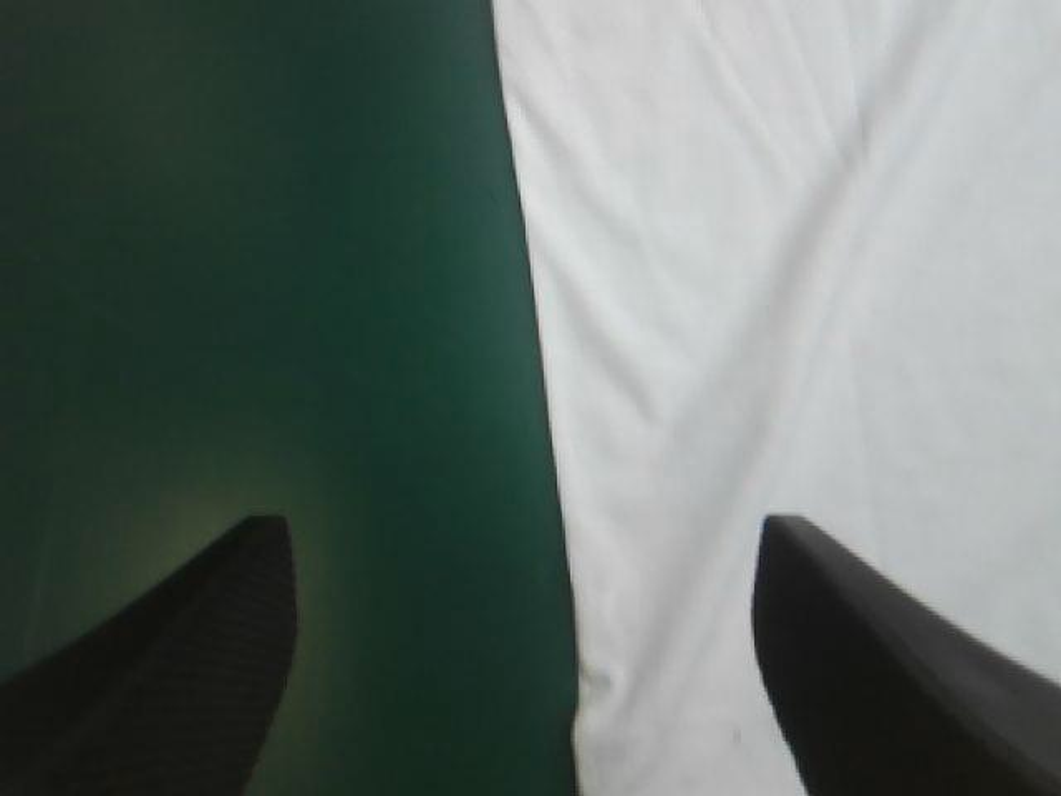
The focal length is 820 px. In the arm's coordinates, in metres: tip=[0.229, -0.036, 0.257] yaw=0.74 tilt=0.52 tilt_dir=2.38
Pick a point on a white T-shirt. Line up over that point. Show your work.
White T-shirt: at (780, 249)
Spot straight below the gripper: (548, 522)
Gap right in the image ≈ 0.089 m
Gap up in the image ≈ 0.099 m
Image right, in the arm's axes = (cos(yaw), sin(yaw)) = (cos(0.74), sin(0.74)) = (0.738, 0.674)
Image up, in the arm's axes = (-sin(yaw), cos(yaw)) = (-0.674, 0.738)
Move = gap right × image right + gap up × image up = 0.089 × (0.738, 0.674) + 0.099 × (-0.674, 0.738) = (-0.001, 0.133) m
New position = tip + move = (0.229, -0.036) + (-0.001, 0.133) = (0.228, 0.097) m
Distance to move = √((-0.001)² + 0.133²) = 0.133 m
Lined up before the move (within 0.02 m)? 0.133 ≥ 0.02, so no
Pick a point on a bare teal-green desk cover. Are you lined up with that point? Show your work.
Bare teal-green desk cover: at (251, 249)
Spot straight below the gripper: (548, 522)
Gap right in the image ≈ -0.112 m
Gap up in the image ≈ 0.106 m
Image right, in the arm's axes = (cos(yaw), sin(yaw)) = (cos(0.74), sin(0.74)) = (0.738, 0.674)
Image up, in the arm's axes = (-sin(yaw), cos(yaw)) = (-0.674, 0.738)
Move = gap right × image right + gap up × image up = -0.112 × (0.738, 0.674) + 0.106 × (-0.674, 0.738) = (-0.154, 0.003) m
New position = tip + move = (0.229, -0.036) + (-0.154, 0.003) = (0.075, -0.033) m
Distance to move = √((-0.154)² + 0.003²) = 0.154 m
Lined up (within 0.02 m)? 0.154 ≥ 0.02, so no
